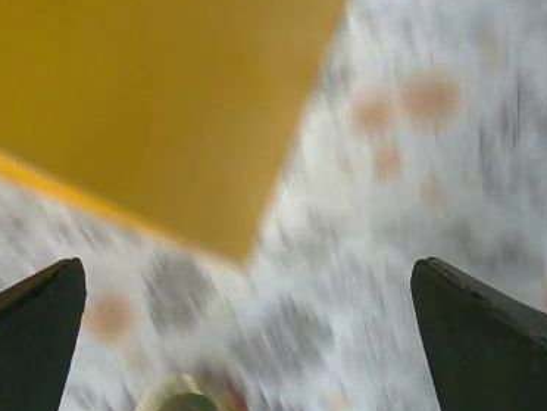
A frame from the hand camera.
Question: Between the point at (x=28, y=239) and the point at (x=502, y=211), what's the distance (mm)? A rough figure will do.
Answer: 375 mm

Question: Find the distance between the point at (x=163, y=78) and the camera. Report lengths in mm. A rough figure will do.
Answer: 270 mm

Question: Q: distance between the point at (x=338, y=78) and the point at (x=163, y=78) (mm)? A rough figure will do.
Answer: 198 mm

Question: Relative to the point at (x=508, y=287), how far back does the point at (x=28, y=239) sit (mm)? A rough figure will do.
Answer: 125 mm

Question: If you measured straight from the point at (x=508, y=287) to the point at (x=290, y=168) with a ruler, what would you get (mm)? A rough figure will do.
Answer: 168 mm

